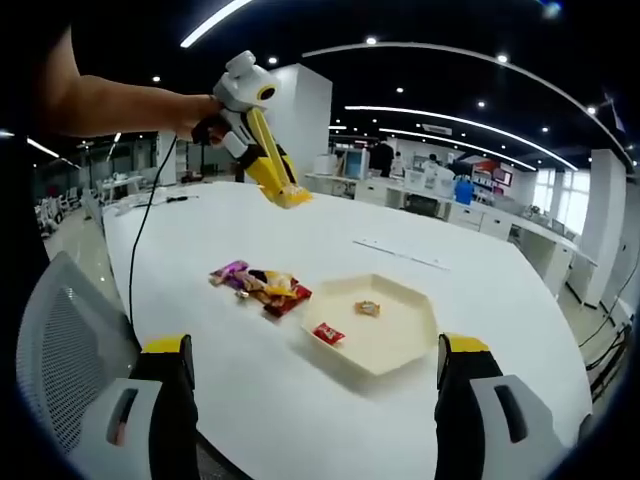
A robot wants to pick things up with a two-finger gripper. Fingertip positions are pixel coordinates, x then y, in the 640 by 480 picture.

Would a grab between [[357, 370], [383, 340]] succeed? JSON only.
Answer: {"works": false, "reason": "too_narrow"}

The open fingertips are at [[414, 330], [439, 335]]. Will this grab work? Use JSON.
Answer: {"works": true}

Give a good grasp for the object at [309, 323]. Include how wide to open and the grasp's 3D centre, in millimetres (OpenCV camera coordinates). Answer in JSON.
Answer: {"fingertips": [[314, 360], [348, 333]], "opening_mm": 66, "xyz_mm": [22, 133, 251]}

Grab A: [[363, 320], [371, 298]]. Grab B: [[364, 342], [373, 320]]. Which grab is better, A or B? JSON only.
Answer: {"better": "A", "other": "misses"}

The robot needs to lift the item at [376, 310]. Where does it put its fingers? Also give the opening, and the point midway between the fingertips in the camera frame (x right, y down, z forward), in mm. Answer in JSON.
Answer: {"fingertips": [[366, 320], [371, 299]], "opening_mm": 60, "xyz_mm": [87, 108, 331]}

